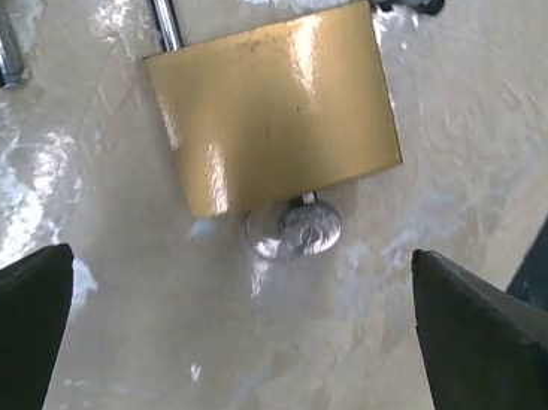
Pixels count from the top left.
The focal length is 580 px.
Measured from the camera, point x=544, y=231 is 20.6 centimetres away.
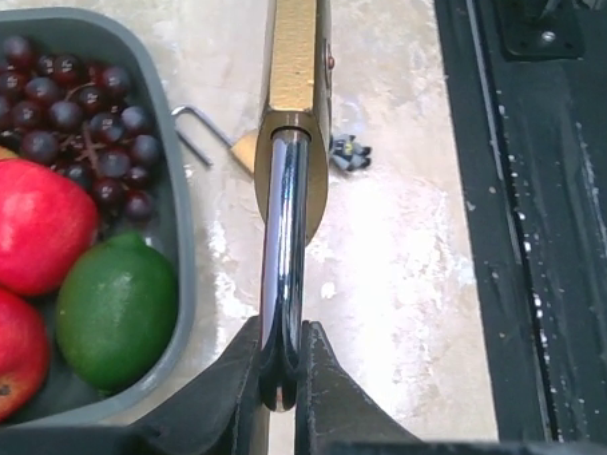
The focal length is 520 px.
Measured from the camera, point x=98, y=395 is 30.7 centimetres away.
